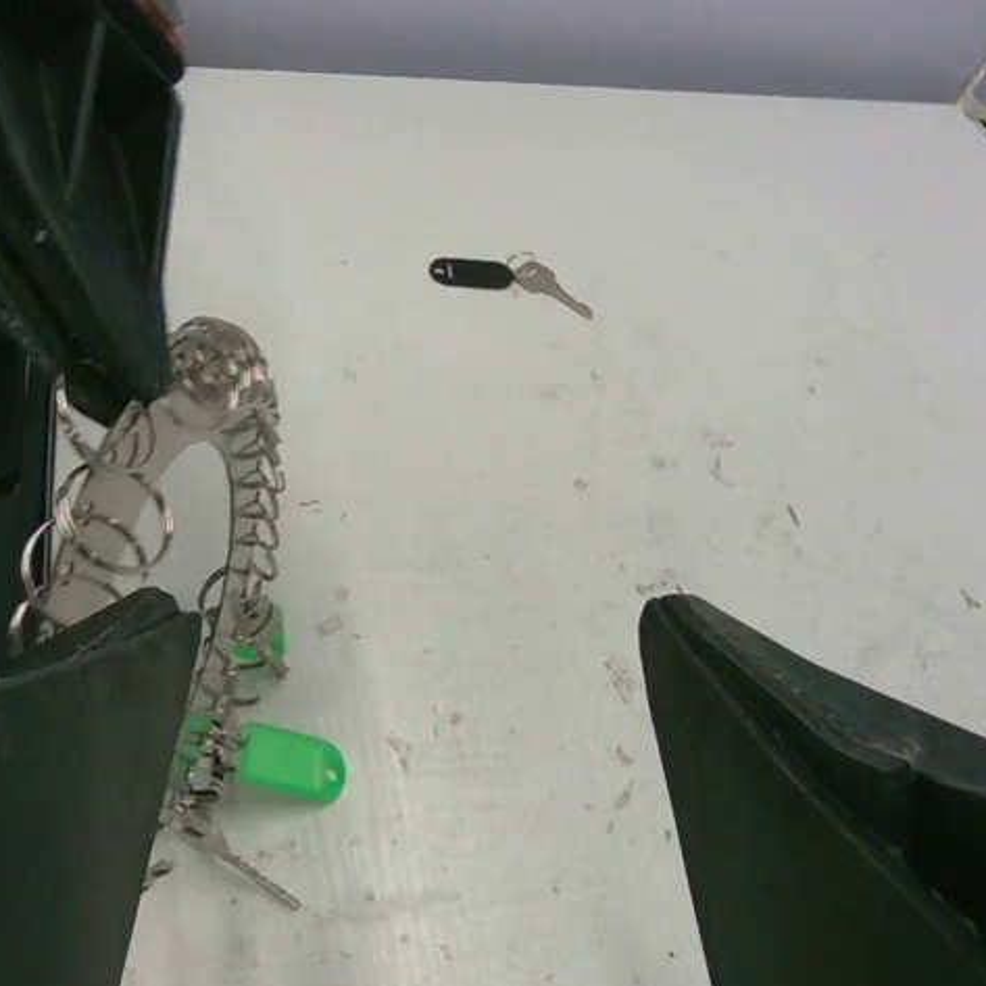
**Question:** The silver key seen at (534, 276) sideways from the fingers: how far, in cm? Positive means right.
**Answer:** +6.3

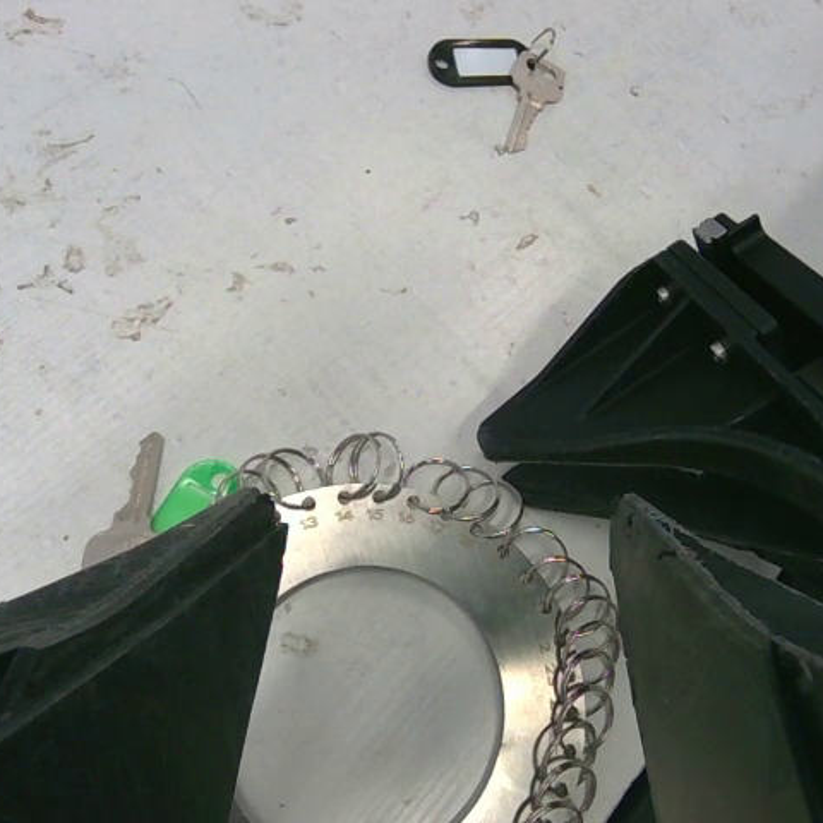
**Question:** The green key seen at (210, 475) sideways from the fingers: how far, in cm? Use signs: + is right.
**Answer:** -7.9

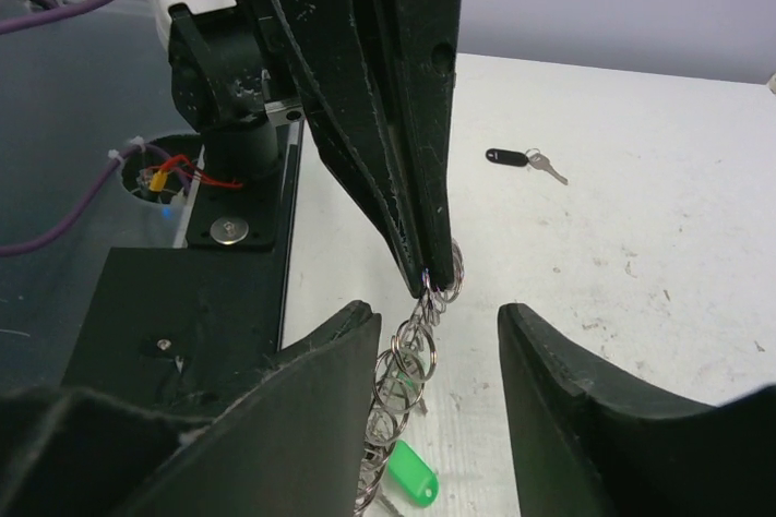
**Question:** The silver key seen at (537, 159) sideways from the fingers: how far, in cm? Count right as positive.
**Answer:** +10.7

